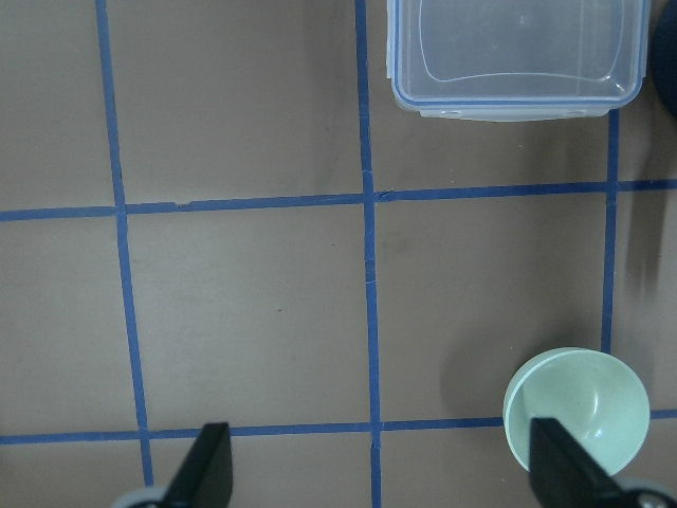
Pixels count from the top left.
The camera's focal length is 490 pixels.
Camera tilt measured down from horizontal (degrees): 82 deg
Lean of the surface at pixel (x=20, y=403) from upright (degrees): 90 deg
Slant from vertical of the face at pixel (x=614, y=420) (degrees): 27 deg
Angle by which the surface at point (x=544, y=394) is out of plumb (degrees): 89 deg
